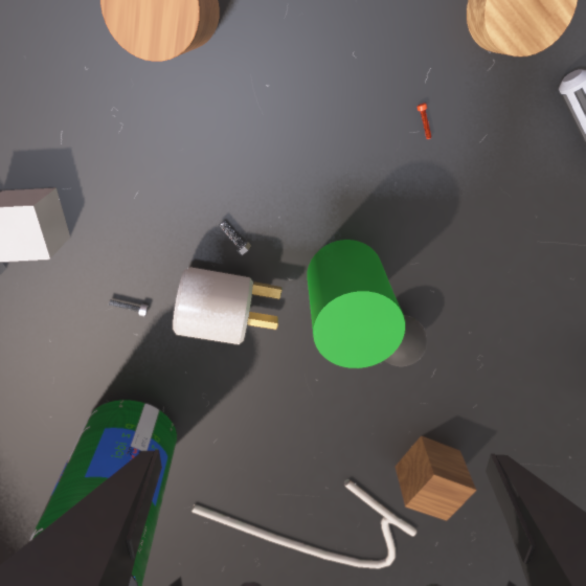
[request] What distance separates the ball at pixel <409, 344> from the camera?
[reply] 0.299 metres.
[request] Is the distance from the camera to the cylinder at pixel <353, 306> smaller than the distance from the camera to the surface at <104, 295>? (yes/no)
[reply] Yes.
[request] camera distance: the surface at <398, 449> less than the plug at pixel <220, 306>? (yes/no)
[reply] No.
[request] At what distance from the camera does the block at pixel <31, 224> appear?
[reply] 0.258 metres.
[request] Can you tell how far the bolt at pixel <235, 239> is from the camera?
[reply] 0.290 metres.
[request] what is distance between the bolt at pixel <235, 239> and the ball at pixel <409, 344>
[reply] 0.121 metres.
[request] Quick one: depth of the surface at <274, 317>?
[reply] 0.294 metres.
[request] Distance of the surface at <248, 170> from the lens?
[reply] 0.277 metres.
